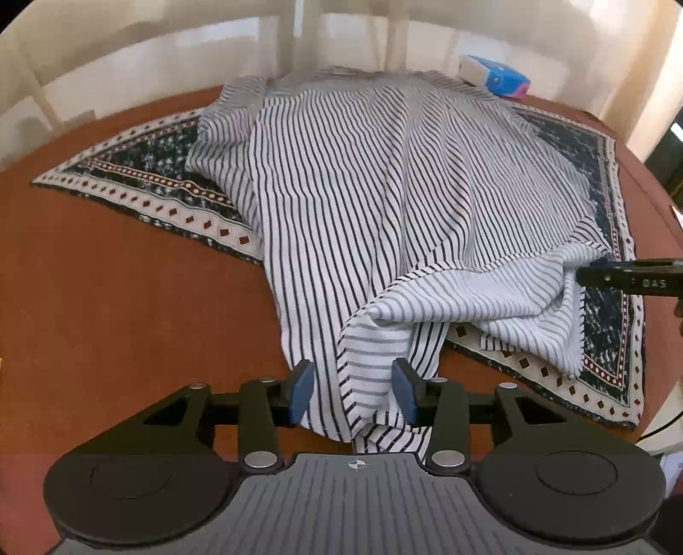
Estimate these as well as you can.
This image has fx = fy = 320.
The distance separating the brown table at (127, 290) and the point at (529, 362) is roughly 31.8 cm.
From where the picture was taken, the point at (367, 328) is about 18.7 cm away.
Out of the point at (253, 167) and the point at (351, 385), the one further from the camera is the point at (253, 167).
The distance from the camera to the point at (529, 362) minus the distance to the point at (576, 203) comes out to -12.0 cm.
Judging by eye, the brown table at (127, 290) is 20.2 cm from the camera.
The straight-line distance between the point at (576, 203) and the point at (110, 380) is 52.9 cm.
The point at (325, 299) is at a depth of 21.7 cm.
